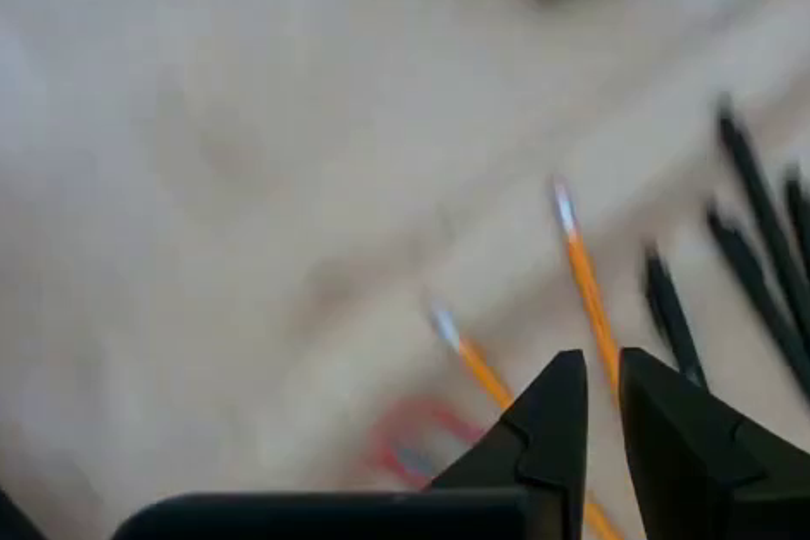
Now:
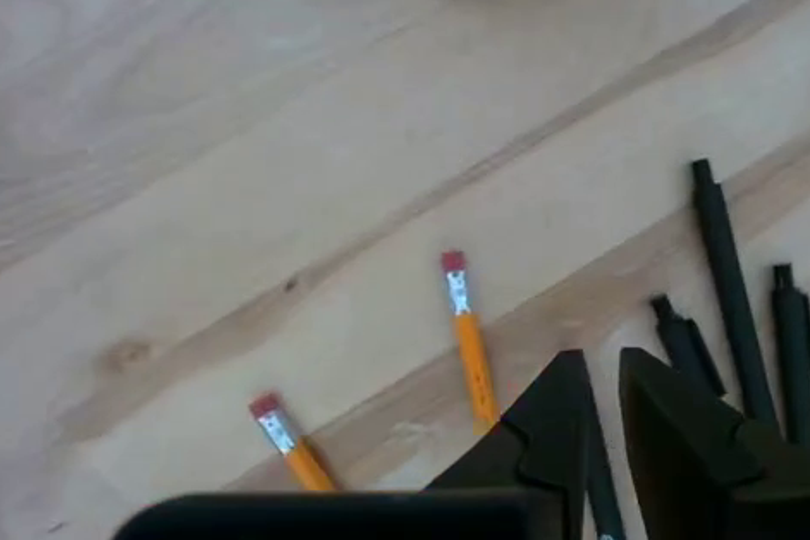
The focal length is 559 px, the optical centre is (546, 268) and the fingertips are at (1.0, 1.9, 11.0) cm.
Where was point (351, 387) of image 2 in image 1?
[496, 293]
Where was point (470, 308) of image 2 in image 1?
[574, 222]
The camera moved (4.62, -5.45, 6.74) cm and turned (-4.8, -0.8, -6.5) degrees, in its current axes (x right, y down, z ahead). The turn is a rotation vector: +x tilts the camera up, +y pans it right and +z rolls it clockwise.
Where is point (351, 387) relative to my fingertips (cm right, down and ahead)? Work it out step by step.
Match in image 1: (496, 293)
Lens distortion: small
Without the rotation = (496, 293) rotated by (4.8, 0.8, 6.5) degrees = (504, 241)
Shift in x = 504 - 351 = 153 px
Pixels from centre = 504 - 546 = -42 px
Depth = (focal length × move right - pixels from centre × move ahead) / shift = (559 × 4.62 - (-42) × 6.74) / 153 = (2582.58 - (-283.08)) / 153 = 2865.66 / 153 = 18.7 cm
Right of the camera = (x - centre x) × depth / focal length = (351 - 546) × 18.7 / 559 = -6.5 cm
Down from the camera = (y - centre y) × depth / focal length = (387 - 268) × 18.7 / 559 = 4.0 cm
Offset = (right, down, depth) - fingertips = (-6.5, 4.0, 18.7) - (1.0, 1.9, 11.0) = (-7.5, 2.1, 7.7) cm
Between the fingers? no
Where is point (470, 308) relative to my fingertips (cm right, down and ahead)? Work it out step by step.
Match in image 1: (574, 222)
Lens distortion: small
Without the rotation = (574, 222) rotated by (4.8, 0.8, 6.5) degrees = (590, 178)
Shift in y = 178 - 308 = -130 px
Pixels from centre = 178 - 268 = -90 px
Depth = (focal length × move down - pixels from centre × move ahead) / shift = (559 × (-5.45) - (-90) × 6.74) / (-130) = (-3046.55 - (-606.6)) / (-130) = -2439.95 / (-130) = 18.8 cm
Right of the camera = (x - centre x) × depth / focal length = (470 - 546) × 18.8 / 559 = -2.6 cm
Down from the camera = (y - centre y) × depth / focal length = (308 - 268) × 18.8 / 559 = 1.3 cm
Offset = (right, down, depth) - fingertips = (-2.6, 1.3, 18.8) - (1.0, 1.9, 11.0) = (-3.6, -0.6, 7.8) cm
Between the fingers? no
